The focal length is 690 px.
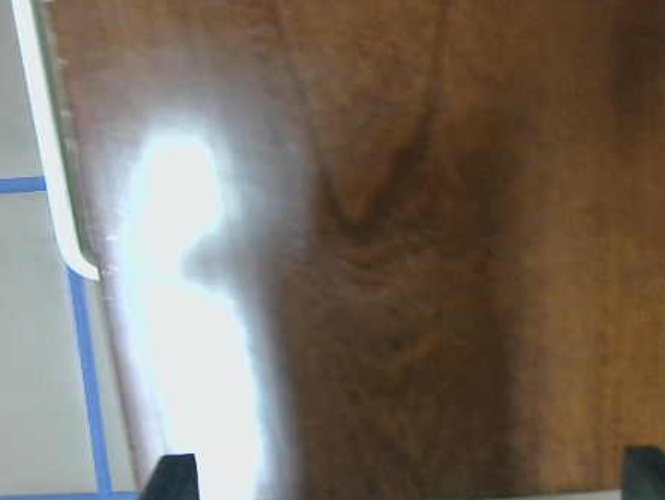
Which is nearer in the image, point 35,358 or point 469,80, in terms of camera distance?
point 469,80

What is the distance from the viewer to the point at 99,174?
25.5cm

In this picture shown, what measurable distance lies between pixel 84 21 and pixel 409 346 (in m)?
0.17

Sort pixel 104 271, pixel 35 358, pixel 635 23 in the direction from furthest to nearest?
pixel 35 358, pixel 104 271, pixel 635 23

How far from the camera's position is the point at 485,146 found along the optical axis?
25.1 cm

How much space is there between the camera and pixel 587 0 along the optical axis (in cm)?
23.7

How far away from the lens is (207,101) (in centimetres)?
24.8

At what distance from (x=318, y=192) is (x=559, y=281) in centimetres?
9.7

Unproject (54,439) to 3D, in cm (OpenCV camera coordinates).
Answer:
(-20.4, 13.9, 52.5)

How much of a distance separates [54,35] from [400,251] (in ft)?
0.48

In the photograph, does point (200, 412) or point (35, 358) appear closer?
point (200, 412)

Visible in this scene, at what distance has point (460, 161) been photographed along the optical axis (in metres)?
0.25

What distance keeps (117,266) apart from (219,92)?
0.250 ft

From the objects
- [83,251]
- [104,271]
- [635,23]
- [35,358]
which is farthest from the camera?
[35,358]

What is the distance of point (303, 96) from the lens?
247 millimetres

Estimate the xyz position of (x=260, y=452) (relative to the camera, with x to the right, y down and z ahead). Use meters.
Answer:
(-0.029, 0.080, 0.282)

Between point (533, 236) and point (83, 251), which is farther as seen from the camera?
point (83, 251)

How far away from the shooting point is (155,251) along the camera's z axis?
0.26 meters

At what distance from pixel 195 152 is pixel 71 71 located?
0.05 metres

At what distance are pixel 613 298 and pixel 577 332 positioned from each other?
0.02 metres

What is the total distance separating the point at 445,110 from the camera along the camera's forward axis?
24.8 cm

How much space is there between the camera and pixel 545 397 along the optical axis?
0.27 m

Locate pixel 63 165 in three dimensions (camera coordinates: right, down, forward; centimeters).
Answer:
(-13.1, -4.1, 34.0)
